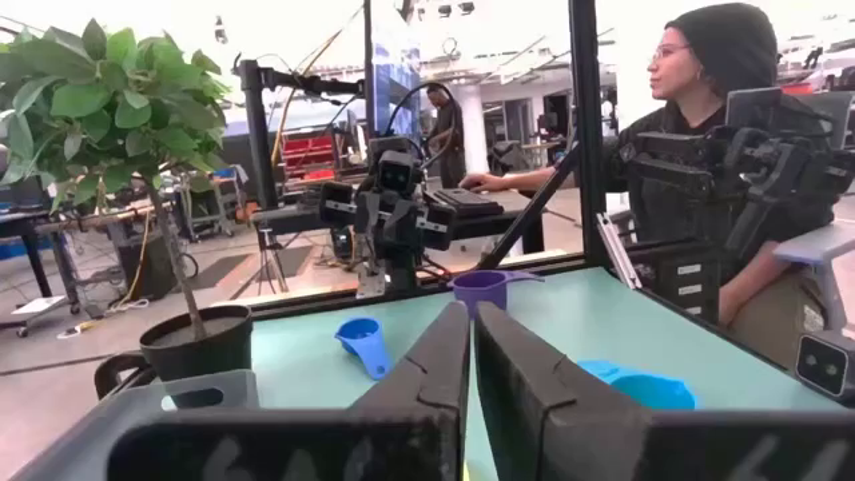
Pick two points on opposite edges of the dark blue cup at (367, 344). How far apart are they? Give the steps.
True span: about 4.5 cm
Opposite edges: (356, 356), (382, 332)
Span in the image = sqrt((382 - 356)^2 + (356 - 332)^2) = 35 px
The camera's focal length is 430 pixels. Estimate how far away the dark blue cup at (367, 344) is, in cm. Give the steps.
Distance from the camera = focal length * true span / span in the image = 430 * 4.5 / 35 = 55.3 cm
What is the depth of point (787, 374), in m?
0.411
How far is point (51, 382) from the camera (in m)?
2.734
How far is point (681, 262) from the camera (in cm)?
78.9
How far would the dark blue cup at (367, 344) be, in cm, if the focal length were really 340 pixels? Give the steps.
Distance from the camera = focal length * true span / span in the image = 340 * 4.5 / 35 = 43.7 cm
